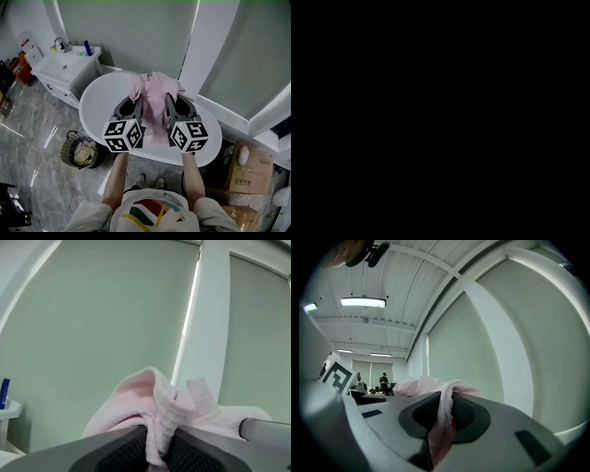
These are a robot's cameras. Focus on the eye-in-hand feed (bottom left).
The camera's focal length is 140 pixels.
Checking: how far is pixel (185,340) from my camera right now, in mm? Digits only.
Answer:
767
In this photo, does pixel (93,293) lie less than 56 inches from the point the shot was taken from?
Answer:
yes
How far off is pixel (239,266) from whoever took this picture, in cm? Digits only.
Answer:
100
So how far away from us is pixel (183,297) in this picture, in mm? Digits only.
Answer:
928
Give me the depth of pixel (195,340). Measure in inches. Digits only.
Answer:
28
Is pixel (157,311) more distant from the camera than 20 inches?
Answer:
yes
